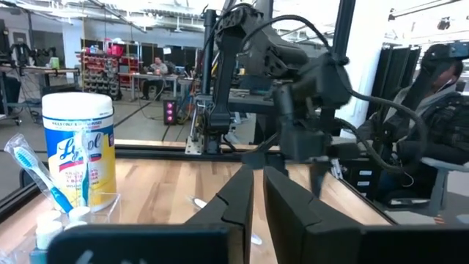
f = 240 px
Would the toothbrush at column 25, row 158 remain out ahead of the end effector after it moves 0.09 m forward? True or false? true
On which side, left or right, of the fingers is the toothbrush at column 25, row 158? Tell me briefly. Left.
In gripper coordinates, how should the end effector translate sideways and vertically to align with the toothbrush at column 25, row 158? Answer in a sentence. Shift 0.276 m left and 0.073 m down.
